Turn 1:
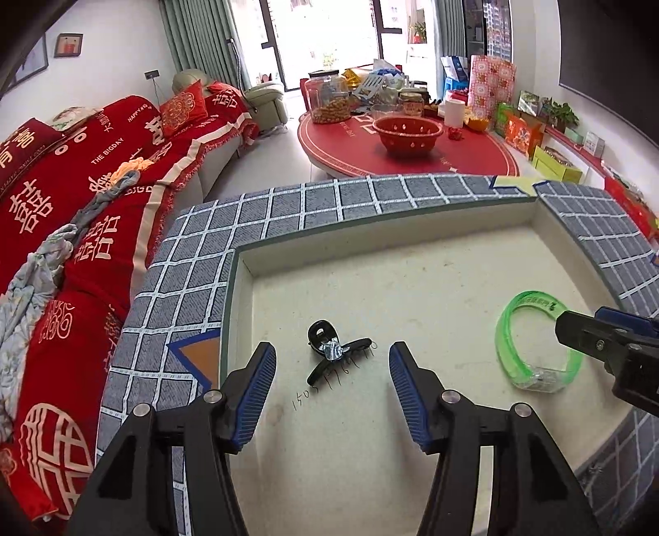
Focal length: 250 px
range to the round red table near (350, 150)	24.3 inches
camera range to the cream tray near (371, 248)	7.8 inches
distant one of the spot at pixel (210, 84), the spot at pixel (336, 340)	The spot at pixel (210, 84)
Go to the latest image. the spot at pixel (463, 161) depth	20.9 inches
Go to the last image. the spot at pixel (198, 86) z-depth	50.1 inches
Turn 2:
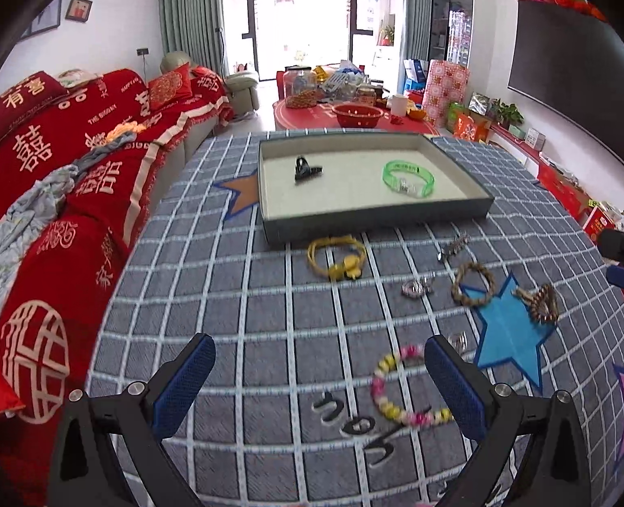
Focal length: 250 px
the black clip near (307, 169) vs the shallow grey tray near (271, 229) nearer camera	The shallow grey tray
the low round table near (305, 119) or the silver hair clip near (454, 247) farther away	The low round table
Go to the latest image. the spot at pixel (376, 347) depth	6.8 inches
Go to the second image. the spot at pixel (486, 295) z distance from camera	7.6 inches
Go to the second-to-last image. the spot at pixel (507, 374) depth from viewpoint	4.9 inches
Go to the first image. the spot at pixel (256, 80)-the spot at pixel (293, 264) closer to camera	The spot at pixel (293, 264)
